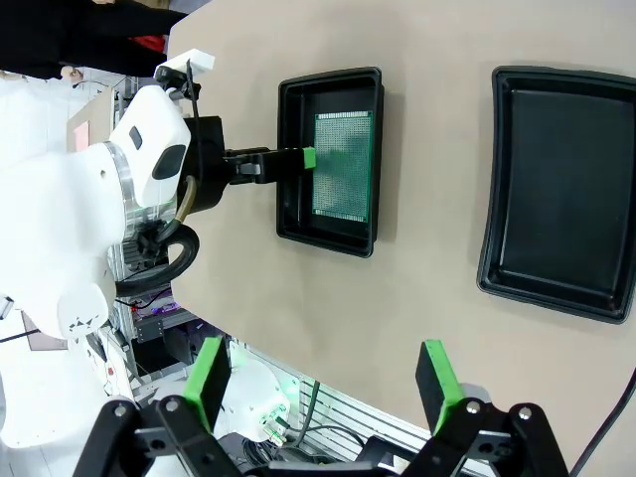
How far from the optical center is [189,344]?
2.214 m

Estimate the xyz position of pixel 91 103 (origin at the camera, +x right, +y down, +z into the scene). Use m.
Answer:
(-1.157, -0.737, 1.455)

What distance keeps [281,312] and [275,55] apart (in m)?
0.359

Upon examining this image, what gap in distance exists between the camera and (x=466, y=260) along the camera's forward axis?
0.318 metres

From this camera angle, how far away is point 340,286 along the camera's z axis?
424mm

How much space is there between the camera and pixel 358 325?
1.361ft

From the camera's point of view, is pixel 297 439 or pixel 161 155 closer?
pixel 161 155

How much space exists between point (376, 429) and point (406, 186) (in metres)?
0.478

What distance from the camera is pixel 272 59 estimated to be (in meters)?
0.432

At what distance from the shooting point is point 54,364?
212.8 centimetres

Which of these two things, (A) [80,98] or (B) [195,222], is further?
(A) [80,98]

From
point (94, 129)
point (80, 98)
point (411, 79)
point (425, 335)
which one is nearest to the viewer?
point (411, 79)

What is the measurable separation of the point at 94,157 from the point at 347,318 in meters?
0.324

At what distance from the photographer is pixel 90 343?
6.266ft

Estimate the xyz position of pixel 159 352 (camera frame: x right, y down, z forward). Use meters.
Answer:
(-1.229, 0.811, 2.490)

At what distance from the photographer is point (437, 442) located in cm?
7.5

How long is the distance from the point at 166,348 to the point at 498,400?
2.611 meters

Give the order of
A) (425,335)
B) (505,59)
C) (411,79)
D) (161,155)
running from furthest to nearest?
(425,335) > (411,79) > (505,59) > (161,155)

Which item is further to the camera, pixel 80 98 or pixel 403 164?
pixel 80 98

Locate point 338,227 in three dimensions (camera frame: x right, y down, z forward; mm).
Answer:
(23, -24, 408)

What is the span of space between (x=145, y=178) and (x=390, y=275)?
0.854 feet

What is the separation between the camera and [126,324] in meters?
1.526

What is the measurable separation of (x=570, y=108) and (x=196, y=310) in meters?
0.676
